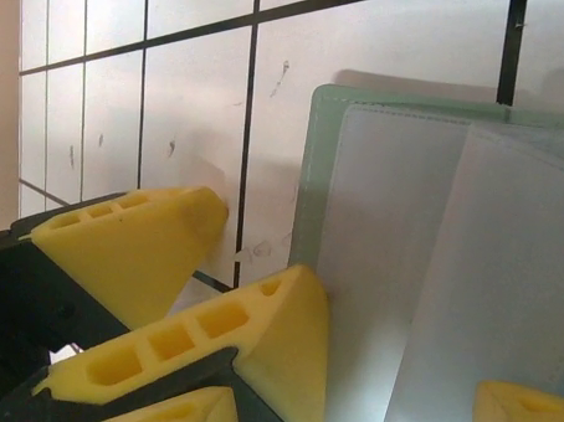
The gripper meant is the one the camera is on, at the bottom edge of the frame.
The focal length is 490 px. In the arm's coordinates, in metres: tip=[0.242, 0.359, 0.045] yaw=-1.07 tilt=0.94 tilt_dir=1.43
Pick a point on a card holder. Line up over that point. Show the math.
Card holder: pixel (467, 236)
Spot straight below the gripper: (409, 391)
Gap right in the picture ≈ 0.016 m
Gap up in the picture ≈ 0.033 m
Picture right, in the arm's axes = (cos(yaw), sin(yaw)) = (cos(-1.07), sin(-1.07)) = (0.480, -0.877)
Picture up, in the arm's axes = (-sin(yaw), cos(yaw)) = (0.877, 0.480)
Move = gap right × picture right + gap up × picture up = 0.016 × (0.480, -0.877) + 0.033 × (0.877, 0.480) = (0.037, 0.002) m
New position = tip + move = (0.242, 0.359) + (0.037, 0.002) = (0.279, 0.361) m
Distance to move = √(0.037² + 0.002²) = 0.037 m
Already lined up (within 0.02 m)? 0.037 ≥ 0.02, so no
